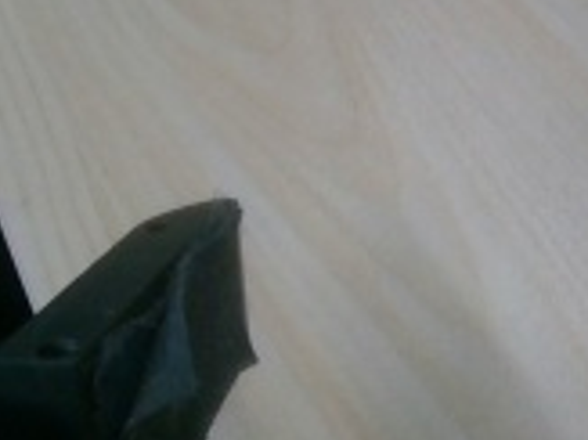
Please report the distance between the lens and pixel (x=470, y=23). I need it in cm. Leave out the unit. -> 15.9
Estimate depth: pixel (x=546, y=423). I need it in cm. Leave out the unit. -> 11.7
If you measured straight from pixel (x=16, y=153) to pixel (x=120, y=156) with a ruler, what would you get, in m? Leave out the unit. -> 0.022
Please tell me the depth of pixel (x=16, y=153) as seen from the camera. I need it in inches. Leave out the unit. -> 6.8
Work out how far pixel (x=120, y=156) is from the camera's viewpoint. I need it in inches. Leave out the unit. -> 6.5
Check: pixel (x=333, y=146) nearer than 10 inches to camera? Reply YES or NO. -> YES
